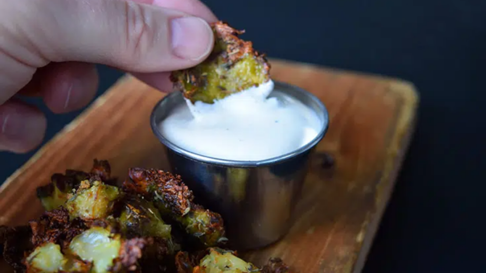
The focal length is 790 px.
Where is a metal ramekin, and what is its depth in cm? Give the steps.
Pixel: (246, 182)
Edges: (153, 131), (299, 196)
Apparent size = sqrt((299 - 153)**2 + (196 - 131)**2) = 160 px
Actual size ~ 5.7 cm
Distance from the camera = focal length * actual size / apparent size = 790 * 5.7 / 160 = 28.1 cm
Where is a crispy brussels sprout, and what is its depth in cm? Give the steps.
Pixel: (177, 204)
Edges: (130, 169), (224, 240)
Apparent size = sqrt((224 - 130)**2 + (240 - 169)**2) = 118 px
Actual size ~ 4.1 cm
Distance from the camera = focal length * actual size / apparent size = 790 * 4.1 / 118 = 27.4 cm
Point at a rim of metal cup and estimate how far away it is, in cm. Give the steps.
Pixel: (245, 162)
Edges: (162, 141), (328, 127)
Apparent size = sqrt((328 - 162)**2 + (141 - 127)**2) = 167 px
Actual size ~ 5.8 cm
Distance from the camera = focal length * actual size / apparent size = 790 * 5.8 / 167 = 27.4 cm
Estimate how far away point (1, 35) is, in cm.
26.7
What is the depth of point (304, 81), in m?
0.399
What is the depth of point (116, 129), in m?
0.361
